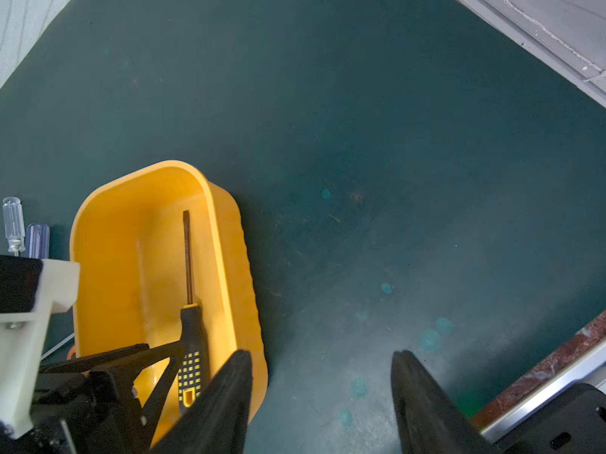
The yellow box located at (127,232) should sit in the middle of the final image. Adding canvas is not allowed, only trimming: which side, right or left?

Right

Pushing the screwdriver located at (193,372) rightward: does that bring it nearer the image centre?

Yes

